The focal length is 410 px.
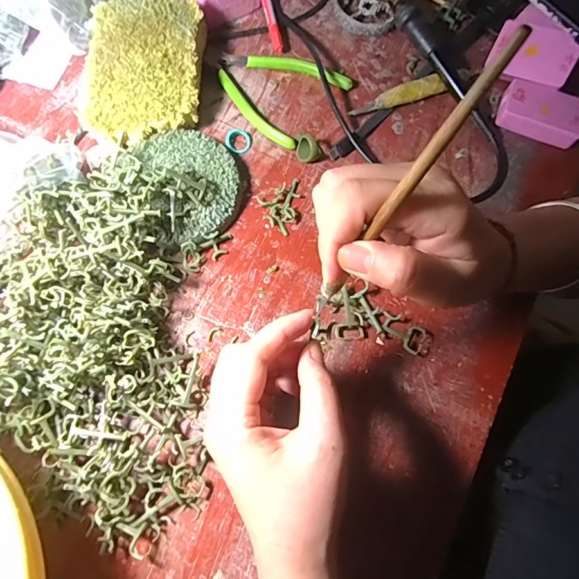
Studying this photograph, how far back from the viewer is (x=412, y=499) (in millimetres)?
286

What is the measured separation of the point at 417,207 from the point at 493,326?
0.185 m

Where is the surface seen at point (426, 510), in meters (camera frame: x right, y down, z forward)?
(0.090, 0.147, 0.284)

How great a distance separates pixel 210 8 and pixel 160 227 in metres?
0.233

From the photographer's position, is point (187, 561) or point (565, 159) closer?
point (187, 561)

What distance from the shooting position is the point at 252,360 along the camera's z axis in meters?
0.223

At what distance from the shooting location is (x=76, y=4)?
36.0 cm

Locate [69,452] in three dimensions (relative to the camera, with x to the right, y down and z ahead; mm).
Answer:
(-143, 104, 260)

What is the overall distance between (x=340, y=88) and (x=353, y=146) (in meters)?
0.072

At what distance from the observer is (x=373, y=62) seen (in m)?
0.409

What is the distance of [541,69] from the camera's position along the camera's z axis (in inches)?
15.00

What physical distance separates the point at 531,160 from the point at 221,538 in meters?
0.400

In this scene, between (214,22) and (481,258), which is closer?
(481,258)

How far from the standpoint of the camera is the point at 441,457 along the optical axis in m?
0.296

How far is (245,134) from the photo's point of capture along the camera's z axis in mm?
367

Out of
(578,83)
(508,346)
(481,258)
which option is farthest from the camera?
(578,83)

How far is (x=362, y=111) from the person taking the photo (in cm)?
38.1

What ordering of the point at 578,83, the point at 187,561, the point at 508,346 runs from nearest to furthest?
1. the point at 187,561
2. the point at 508,346
3. the point at 578,83

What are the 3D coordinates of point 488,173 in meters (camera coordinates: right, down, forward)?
(0.174, -0.103, 0.374)

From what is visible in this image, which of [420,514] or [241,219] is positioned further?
[241,219]

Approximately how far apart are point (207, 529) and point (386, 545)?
0.386 feet

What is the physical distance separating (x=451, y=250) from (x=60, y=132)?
35.2 cm

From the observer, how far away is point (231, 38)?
0.410 metres
